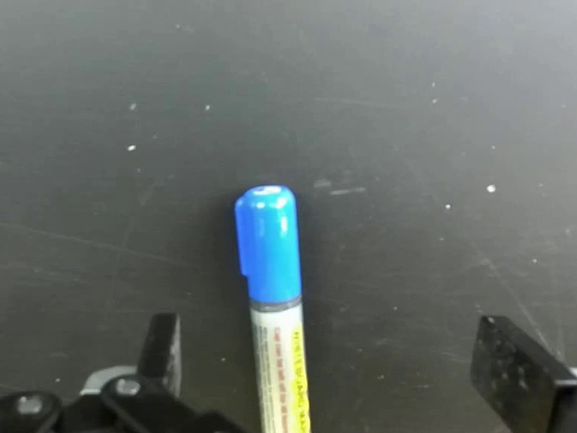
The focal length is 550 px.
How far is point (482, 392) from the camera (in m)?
0.16
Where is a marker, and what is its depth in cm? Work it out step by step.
Position in the image: (266, 220)
Edges: (252, 326), (302, 322)
Apparent size = sqrt((302 - 252)^2 + (326 - 322)^2) = 50 px
True size ≈ 1.7 cm
Depth = focal length * true size / apparent size = 550 * 1.7 / 50 = 18.7 cm
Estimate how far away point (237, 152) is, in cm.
18.3
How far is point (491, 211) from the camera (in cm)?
18.9
